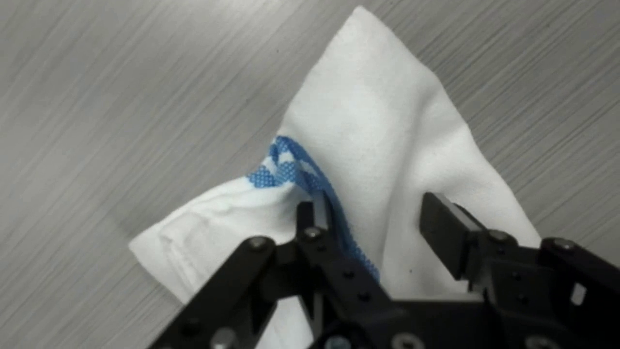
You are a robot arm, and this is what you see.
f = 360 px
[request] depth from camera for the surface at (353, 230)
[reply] The z-distance from the camera to the surface at (353, 230) is 6.4 in.
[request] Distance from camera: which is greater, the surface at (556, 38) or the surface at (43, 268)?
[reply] Given the surface at (556, 38) and the surface at (43, 268), the farther one from the lens is the surface at (43, 268).
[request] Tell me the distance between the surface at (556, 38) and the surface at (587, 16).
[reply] Taking depth into account, the surface at (556, 38) and the surface at (587, 16) are 0.5 in apart.
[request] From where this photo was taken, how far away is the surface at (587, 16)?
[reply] Seen from the camera, the surface at (587, 16) lies at a depth of 5.9 in.
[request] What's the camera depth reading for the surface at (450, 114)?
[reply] The depth of the surface at (450, 114) is 6.3 in.
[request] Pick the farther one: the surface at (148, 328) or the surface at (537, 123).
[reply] Looking at the surface at (148, 328) and the surface at (537, 123), the one further back is the surface at (148, 328).
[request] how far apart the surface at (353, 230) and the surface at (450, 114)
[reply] The Euclidean distance from the surface at (353, 230) to the surface at (450, 114) measures 2.7 in.
